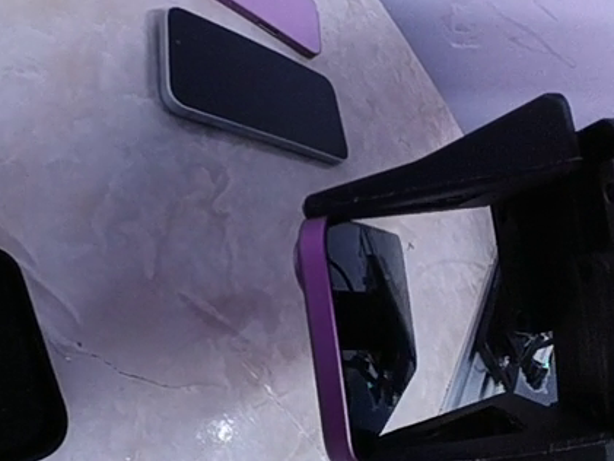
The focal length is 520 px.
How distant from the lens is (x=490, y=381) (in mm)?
415

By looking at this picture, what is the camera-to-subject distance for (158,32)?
0.27 m

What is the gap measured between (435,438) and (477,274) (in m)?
0.34

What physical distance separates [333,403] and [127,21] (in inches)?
8.96

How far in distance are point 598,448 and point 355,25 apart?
0.42 metres

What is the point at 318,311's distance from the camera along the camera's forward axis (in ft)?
0.42

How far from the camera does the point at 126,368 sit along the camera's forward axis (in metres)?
0.19

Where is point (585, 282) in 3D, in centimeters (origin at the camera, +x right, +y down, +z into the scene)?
(8.1, 1.4, 13.4)

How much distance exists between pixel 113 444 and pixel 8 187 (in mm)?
108

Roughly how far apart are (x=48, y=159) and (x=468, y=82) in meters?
0.55

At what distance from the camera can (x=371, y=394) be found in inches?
5.54

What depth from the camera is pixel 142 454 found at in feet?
0.59

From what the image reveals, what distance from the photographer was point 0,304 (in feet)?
0.52

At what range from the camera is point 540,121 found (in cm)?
12.4

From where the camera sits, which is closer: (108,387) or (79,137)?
(108,387)

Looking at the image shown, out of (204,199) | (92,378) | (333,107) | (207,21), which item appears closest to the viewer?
(92,378)

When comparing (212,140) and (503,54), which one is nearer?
(212,140)

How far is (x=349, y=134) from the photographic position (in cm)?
37.7

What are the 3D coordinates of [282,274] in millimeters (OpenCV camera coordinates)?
(-13, 24, 274)

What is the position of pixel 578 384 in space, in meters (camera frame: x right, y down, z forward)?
(0.086, 0.047, 0.142)

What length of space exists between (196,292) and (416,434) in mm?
121

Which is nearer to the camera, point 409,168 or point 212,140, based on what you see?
point 409,168

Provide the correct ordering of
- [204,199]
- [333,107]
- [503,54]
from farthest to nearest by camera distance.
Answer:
[503,54] > [333,107] > [204,199]
